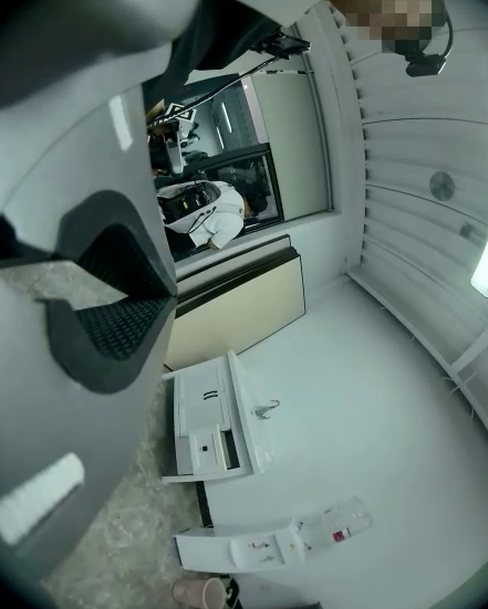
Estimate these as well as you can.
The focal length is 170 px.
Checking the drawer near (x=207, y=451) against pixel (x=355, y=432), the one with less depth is the drawer near (x=207, y=451).
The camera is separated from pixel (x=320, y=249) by 2.10m.
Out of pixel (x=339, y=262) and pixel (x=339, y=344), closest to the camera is pixel (x=339, y=344).
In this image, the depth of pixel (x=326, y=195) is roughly 1.83m.
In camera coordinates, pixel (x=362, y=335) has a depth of 1.76m.
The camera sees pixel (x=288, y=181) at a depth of 1.69m.
